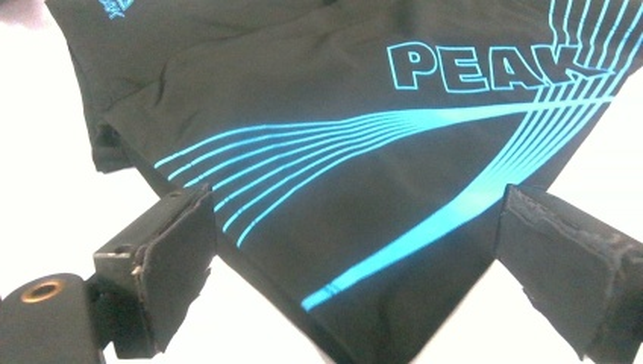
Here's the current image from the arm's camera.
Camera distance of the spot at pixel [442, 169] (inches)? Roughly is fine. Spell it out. Seven inches.
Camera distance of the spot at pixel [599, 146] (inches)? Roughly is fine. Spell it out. Seven inches.
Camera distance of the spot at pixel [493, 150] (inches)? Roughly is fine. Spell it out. Seven inches.
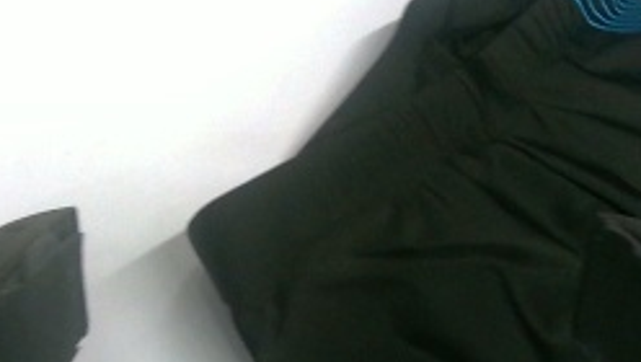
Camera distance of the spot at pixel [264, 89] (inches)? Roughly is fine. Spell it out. Nine inches.
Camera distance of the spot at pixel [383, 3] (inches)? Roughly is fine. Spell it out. Twelve inches.
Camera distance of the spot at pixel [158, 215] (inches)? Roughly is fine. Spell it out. Seven inches.
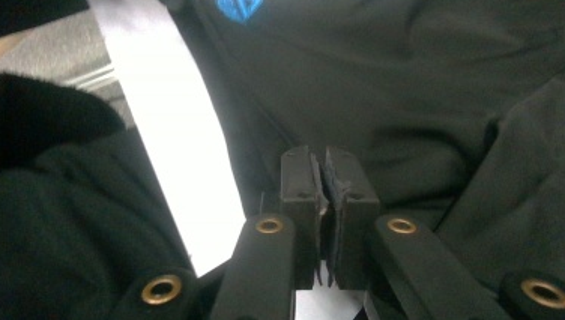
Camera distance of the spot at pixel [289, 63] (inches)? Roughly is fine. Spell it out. Eight inches.
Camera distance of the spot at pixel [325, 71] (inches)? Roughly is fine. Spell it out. Eight inches.
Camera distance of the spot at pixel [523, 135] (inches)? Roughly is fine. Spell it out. Six inches.
